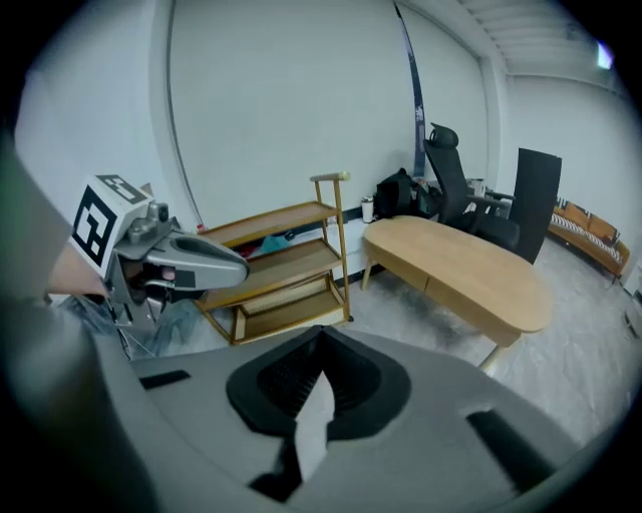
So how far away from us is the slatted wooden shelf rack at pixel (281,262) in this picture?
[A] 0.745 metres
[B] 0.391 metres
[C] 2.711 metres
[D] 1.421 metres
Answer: A
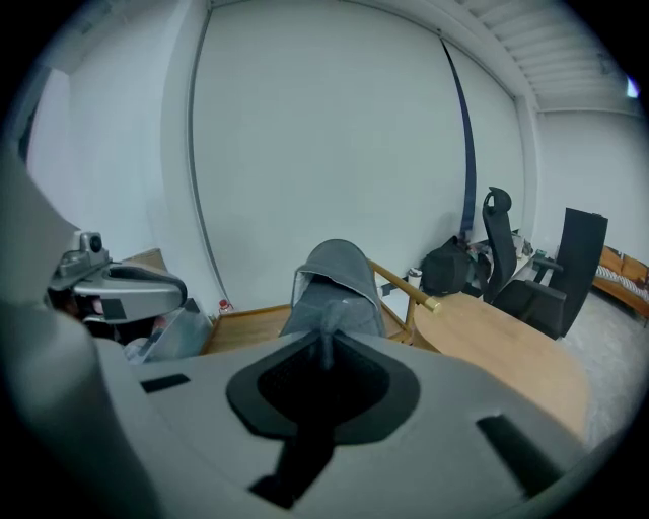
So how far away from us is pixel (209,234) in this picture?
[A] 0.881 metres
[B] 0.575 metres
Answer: B
